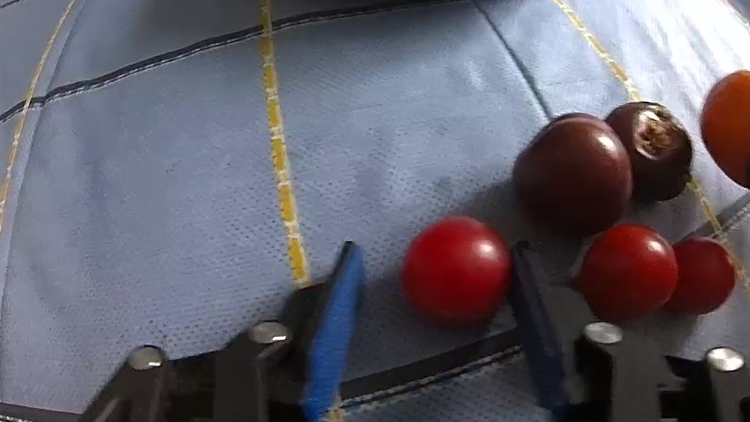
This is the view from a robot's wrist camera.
(1) If a loop walks image rows from top to bottom, which of the red tomato at (x=454, y=270) or the dark red plum at (x=572, y=174) does it hit last?
Solution: the red tomato
(2) Would a line sliding down from the top of the photo reach the red tomato at (x=454, y=270) before the dark red plum at (x=572, y=174)?
Solution: no
(3) Which side edge, right or left, could the dark red plum at (x=572, y=174) reach with the shorter sideways trip?
Solution: right
(4) Two claims: the dark red plum at (x=572, y=174) is to the left of the red tomato at (x=454, y=270), or the dark red plum at (x=572, y=174) is to the right of the red tomato at (x=454, y=270), from the camera's view. Which direction appears in the true claim: left or right?
Solution: right
